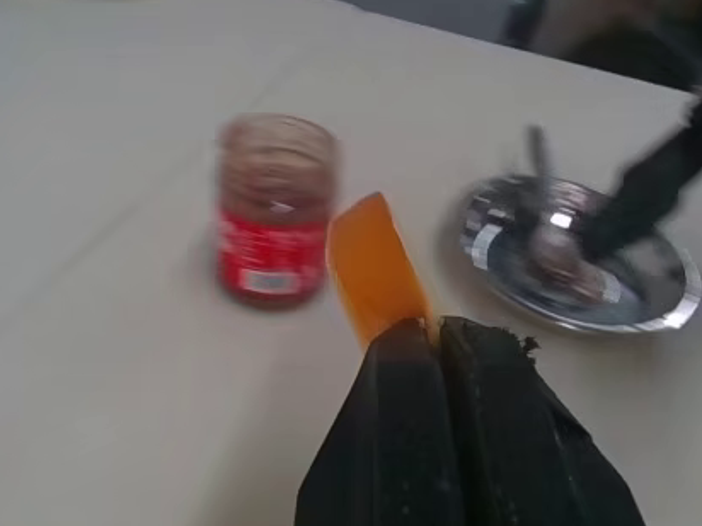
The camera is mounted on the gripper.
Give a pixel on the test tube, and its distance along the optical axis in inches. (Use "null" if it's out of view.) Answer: null
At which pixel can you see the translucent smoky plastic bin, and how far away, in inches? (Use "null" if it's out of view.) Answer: null
